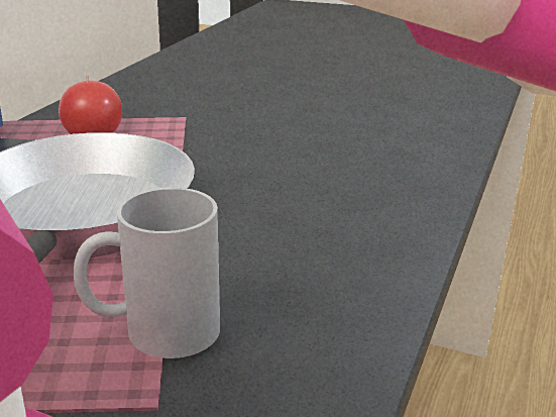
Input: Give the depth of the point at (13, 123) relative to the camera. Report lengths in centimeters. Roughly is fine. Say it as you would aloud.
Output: Ninety-nine centimetres.
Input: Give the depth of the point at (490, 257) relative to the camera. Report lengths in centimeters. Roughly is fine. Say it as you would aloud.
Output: One hundred eighty-seven centimetres.
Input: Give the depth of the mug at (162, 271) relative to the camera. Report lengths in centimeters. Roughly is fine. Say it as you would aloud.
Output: Fifty-one centimetres.
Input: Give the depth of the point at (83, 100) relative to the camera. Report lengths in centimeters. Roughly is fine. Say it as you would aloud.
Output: Eighty-nine centimetres.
